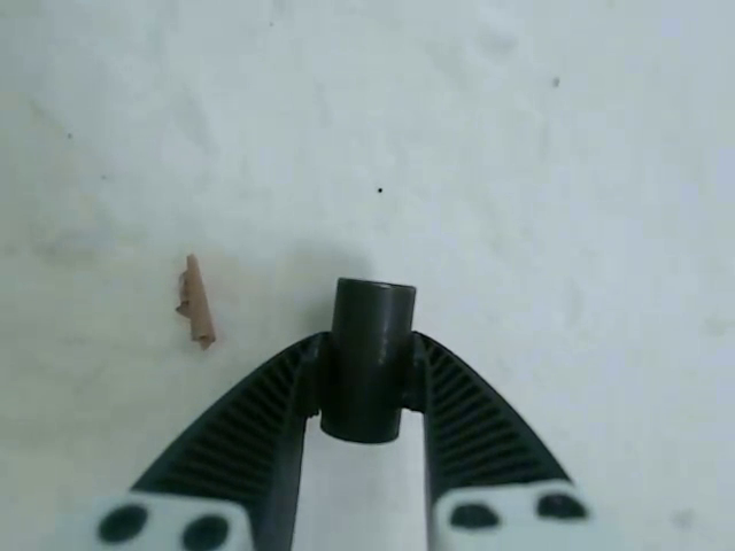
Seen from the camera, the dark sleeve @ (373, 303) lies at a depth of 4 inches.
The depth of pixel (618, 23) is 5 inches.
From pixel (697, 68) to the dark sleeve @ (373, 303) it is 4 inches.
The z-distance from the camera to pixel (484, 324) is 5 inches.
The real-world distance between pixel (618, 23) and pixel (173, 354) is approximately 5 inches.
